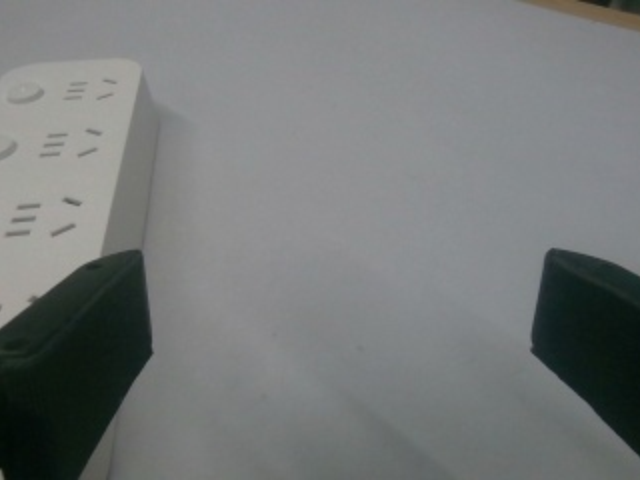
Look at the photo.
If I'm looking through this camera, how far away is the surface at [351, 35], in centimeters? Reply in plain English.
From the viewpoint of this photo, the surface at [351, 35] is 31.7 centimeters away.
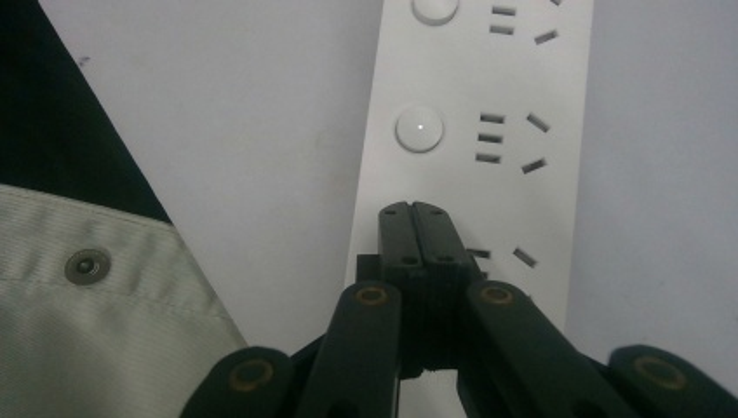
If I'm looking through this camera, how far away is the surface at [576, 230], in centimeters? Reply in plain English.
From the viewpoint of this photo, the surface at [576, 230] is 14.5 centimeters away.
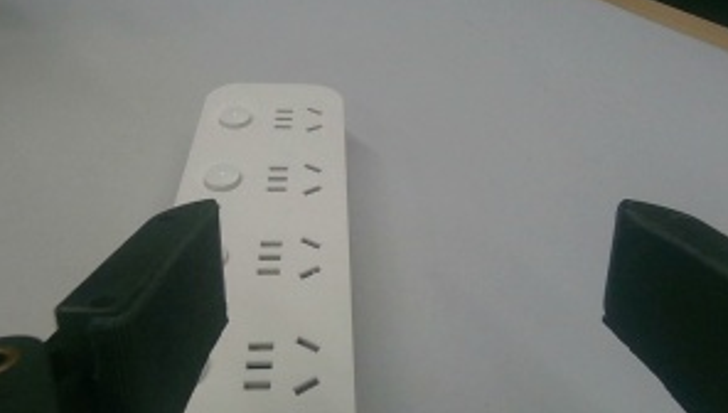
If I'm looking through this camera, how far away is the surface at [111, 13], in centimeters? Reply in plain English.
From the viewpoint of this photo, the surface at [111, 13] is 38.2 centimeters away.
